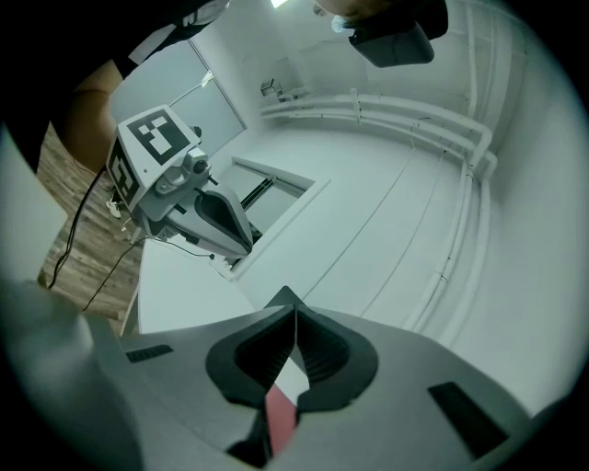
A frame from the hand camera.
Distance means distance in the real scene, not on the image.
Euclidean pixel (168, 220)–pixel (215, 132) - 2.64 m
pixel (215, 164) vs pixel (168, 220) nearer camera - pixel (168, 220)
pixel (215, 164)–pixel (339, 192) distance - 2.08 m
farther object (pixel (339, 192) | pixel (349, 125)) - pixel (349, 125)
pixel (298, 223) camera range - 0.91 m
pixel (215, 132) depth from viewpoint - 1.78 m
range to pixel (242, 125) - 1.88 m
